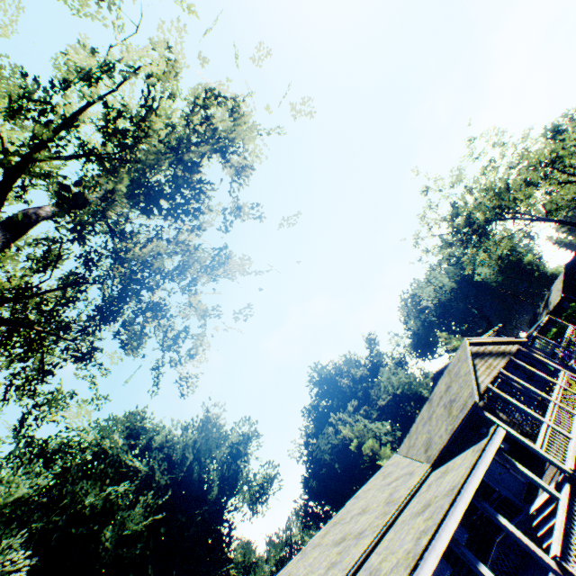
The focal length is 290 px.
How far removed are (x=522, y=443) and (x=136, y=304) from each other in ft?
57.3

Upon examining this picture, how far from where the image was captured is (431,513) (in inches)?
345

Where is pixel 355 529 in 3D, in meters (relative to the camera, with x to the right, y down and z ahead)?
(2.94, 10.44, 12.45)

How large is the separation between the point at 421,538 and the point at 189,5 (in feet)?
47.5

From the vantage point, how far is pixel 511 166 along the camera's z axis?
33.0 metres

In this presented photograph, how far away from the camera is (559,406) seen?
47.2 feet

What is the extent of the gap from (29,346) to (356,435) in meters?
38.4

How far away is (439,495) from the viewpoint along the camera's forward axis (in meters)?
9.66

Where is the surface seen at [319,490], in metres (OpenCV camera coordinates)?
(4.77, 31.04, 44.25)

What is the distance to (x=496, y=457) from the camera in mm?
15680

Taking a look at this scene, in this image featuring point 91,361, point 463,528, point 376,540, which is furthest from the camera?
point 463,528

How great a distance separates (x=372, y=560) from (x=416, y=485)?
4.45 m

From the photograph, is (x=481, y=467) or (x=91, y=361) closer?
(x=91, y=361)

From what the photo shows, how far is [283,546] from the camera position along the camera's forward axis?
61500mm

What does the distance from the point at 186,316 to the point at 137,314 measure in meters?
3.64

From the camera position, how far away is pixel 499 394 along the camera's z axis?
46.2 ft

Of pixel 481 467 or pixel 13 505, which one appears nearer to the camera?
pixel 481 467

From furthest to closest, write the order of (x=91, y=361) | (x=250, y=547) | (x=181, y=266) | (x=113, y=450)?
1. (x=250, y=547)
2. (x=113, y=450)
3. (x=91, y=361)
4. (x=181, y=266)

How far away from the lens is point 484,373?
15.4 m

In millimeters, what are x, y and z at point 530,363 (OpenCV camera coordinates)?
(28950, 8970, 34375)

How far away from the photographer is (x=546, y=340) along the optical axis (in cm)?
2861

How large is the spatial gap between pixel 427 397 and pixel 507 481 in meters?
38.4

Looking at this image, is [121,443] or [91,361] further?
[121,443]
